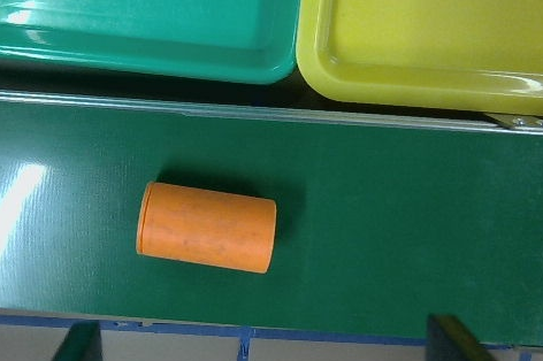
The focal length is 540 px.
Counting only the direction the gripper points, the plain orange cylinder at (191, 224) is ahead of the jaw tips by 153 millimetres.
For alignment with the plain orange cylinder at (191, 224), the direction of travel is left.
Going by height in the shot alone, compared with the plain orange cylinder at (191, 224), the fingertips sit lower.
